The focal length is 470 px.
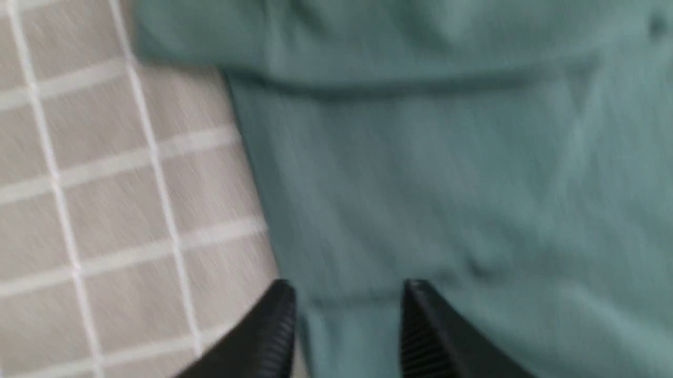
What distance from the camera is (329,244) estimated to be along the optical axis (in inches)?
8.08

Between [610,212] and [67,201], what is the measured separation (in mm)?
234

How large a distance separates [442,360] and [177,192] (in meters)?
0.16

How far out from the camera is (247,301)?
208mm

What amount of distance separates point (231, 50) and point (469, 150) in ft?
0.37

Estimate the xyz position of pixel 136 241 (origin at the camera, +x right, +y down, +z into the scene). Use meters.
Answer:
(-0.090, 0.021, 0.212)

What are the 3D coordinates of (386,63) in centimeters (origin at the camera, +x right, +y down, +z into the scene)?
(2.0, -5.6, 20.1)

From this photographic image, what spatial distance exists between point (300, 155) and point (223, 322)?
0.08 metres

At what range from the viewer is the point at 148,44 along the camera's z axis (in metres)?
0.21

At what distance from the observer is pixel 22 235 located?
0.21m

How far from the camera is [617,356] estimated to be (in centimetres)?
19.5

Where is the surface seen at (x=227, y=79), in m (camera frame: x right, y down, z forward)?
(-0.050, -0.052, 0.212)

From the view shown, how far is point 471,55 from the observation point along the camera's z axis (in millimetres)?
198

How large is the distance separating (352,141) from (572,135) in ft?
0.30

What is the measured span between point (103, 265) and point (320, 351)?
10.4 cm

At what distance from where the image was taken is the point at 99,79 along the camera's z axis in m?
0.21

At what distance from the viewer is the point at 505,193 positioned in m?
0.20

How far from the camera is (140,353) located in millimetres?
210
